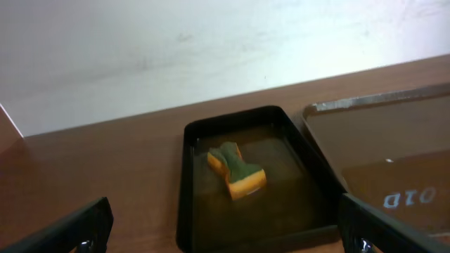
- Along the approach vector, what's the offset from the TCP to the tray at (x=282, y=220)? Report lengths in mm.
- about 126 mm
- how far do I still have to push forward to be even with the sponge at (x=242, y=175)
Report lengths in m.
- about 0.184 m
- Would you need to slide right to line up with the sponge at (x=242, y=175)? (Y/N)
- Y
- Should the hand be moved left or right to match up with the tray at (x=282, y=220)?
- right
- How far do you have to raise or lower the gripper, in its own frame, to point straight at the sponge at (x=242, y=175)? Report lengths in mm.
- 127 mm down
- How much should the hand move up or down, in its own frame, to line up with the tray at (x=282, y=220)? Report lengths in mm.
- 149 mm down
